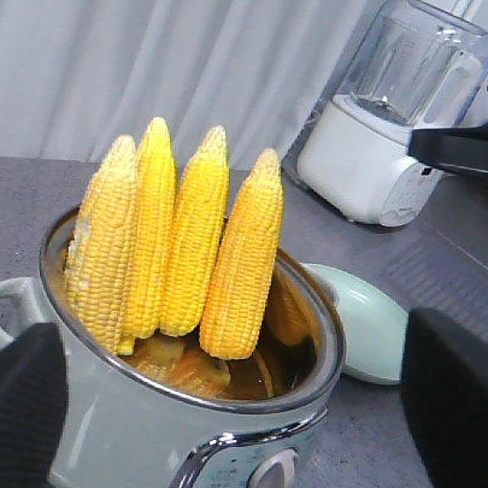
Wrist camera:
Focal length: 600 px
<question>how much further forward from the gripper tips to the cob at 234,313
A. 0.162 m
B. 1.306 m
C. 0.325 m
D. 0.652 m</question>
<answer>C</answer>
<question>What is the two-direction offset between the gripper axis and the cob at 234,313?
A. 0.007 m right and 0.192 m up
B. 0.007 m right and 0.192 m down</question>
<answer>B</answer>
